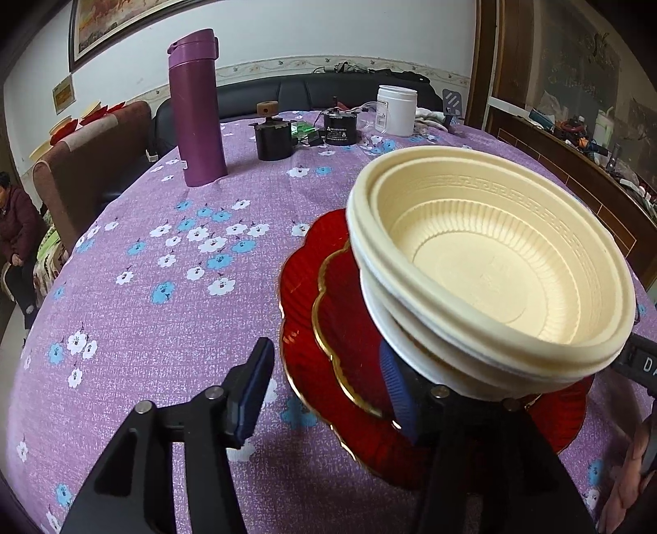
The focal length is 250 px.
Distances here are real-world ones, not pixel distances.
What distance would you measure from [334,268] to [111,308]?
7.80 inches

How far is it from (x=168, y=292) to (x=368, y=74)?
5.447ft

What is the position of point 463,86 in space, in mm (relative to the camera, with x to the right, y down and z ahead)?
(1019, -1428, 1283)

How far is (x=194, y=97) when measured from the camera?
0.22m

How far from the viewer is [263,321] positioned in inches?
6.41

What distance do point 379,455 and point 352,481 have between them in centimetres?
3.8

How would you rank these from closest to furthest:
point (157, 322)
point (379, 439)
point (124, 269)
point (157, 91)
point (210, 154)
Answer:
point (379, 439), point (157, 322), point (124, 269), point (210, 154), point (157, 91)

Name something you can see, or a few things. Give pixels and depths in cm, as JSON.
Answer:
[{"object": "purple flowered cloth", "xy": [164, 288], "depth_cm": 18.0}, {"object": "white tub", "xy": [396, 109], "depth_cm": 41.3}, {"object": "purple flask", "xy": [197, 107], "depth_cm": 23.3}]

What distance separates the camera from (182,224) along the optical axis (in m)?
0.24

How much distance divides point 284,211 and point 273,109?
20.0cm

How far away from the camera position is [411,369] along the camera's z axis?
8.6cm

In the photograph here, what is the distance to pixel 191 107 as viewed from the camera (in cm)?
22.8

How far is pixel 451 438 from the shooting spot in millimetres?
53

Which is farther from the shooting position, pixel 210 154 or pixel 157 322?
pixel 210 154

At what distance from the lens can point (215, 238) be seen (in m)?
0.22

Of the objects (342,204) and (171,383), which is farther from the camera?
(342,204)

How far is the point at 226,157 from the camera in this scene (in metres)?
0.38

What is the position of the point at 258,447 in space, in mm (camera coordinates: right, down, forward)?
(-36, 89, 106)
